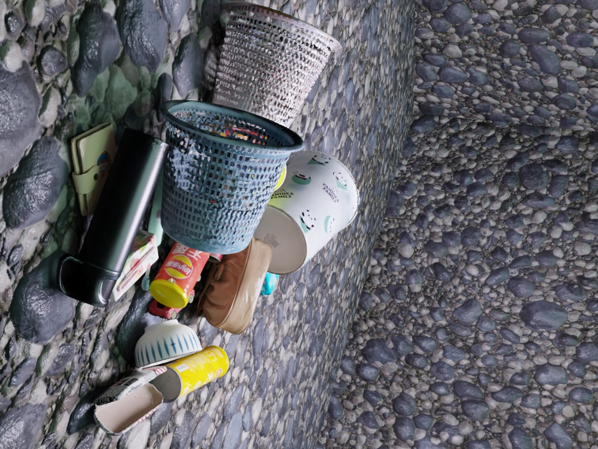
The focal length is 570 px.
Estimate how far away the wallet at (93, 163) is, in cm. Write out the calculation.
Opposite edges: (88, 130), (92, 214)
Physical size parallel to the image plane ≈ 11.7 cm
Size in the image = √((92 - 88)² + (214 - 130)²) = 84 px
Depth = focal length × physical size / size in the image = 570 × 11.7 / 84 = 79.4 cm
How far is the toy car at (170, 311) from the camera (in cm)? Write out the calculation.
Opposite edges: (147, 309), (193, 298)
Physical size parallel to the image plane ≈ 8.7 cm
Size in the image = √((193 - 147)² + (309 - 298)²) = 47 px
Depth = focal length × physical size / size in the image = 570 × 8.7 / 47 = 105.5 cm
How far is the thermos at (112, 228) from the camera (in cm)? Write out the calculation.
Opposite edges: (150, 136), (76, 299)
Physical size parallel to the image plane ≈ 24.6 cm
Size in the image = √((150 - 76)² + (299 - 136)²) = 179 px
Depth = focal length × physical size / size in the image = 570 × 24.6 / 179 = 78.3 cm
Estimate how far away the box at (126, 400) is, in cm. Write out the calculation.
Opposite edges: (95, 419), (167, 369)
Physical size parallel to the image plane ≈ 14.7 cm
Size in the image = √((167 - 95)² + (419 - 369)²) = 88 px
Depth = focal length × physical size / size in the image = 570 × 14.7 / 88 = 95.2 cm
